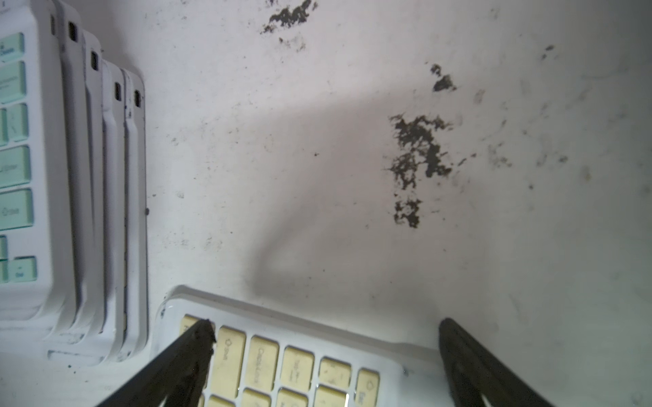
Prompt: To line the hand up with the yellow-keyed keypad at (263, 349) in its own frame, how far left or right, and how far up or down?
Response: left 3.0 cm, down 2.3 cm

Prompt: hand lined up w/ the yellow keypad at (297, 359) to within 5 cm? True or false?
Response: true

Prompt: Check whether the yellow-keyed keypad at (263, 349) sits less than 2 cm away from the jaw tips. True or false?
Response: false

